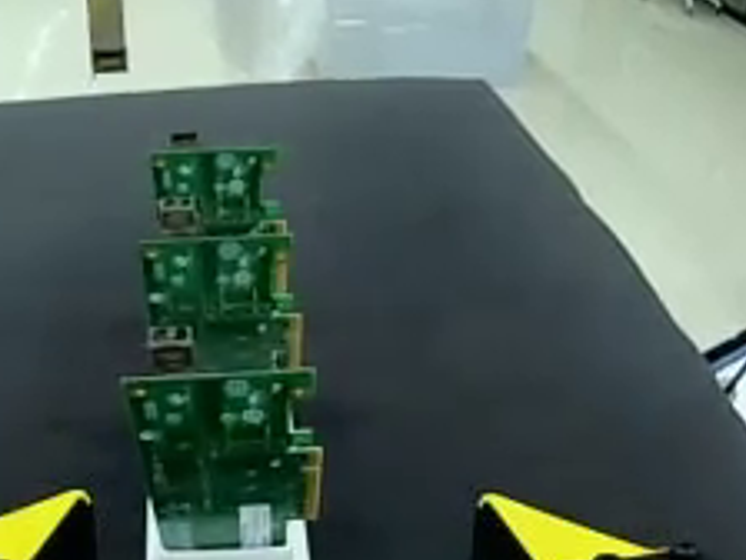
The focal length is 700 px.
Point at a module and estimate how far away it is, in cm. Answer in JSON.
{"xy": [234, 465], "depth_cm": 25.7}
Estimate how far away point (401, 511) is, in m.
0.352
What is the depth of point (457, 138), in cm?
70.4
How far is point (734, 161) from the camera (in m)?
2.446
